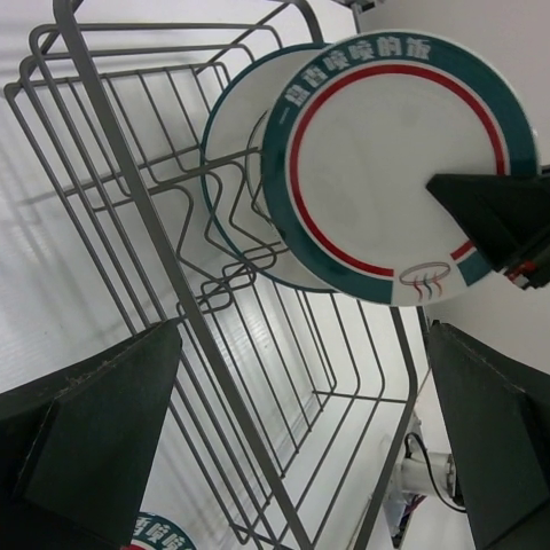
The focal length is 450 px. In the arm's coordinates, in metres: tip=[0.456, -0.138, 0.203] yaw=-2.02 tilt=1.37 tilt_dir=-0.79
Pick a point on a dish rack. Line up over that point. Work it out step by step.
Dish rack: pixel (296, 392)
Going straight down, the gripper lands at: (17, 367)
Offset right in the image ≈ 0.280 m
Offset up in the image ≈ -0.001 m
Image right, in the arm's axes = (cos(yaw), sin(yaw)) = (cos(-2.02), sin(-2.02)) = (-0.434, -0.901)
Image up, in the arm's axes = (-sin(yaw), cos(yaw)) = (0.901, -0.434)
Move = offset right * image right + offset up * image up = 0.280 * (-0.434, -0.901) + (-0.001) * (0.901, -0.434) = (-0.122, -0.252) m
Goal = tip + move = (0.456, -0.138) + (-0.122, -0.252) = (0.334, -0.390) m
Distance to move = sqrt((-0.122)^2 + (-0.252)^2) = 0.280 m
Lined up to begin with (within 0.02 m)? 0.280 >= 0.02, so no
